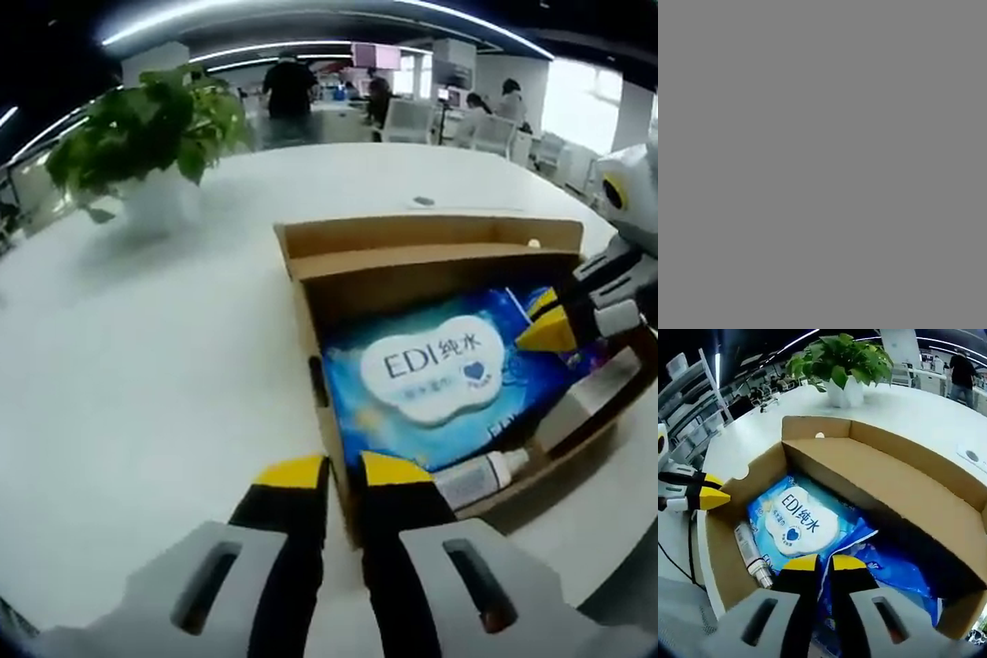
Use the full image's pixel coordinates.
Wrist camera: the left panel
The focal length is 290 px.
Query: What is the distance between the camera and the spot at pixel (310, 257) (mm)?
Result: About 319 millimetres
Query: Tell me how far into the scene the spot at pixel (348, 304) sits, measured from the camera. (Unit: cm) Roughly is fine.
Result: About 20 centimetres
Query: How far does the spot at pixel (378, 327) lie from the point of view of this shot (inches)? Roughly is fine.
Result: About 9 inches
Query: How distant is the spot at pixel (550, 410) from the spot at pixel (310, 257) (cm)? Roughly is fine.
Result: About 28 centimetres
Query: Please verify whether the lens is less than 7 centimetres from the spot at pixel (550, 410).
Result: No
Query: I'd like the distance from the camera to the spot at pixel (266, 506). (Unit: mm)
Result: About 68 millimetres
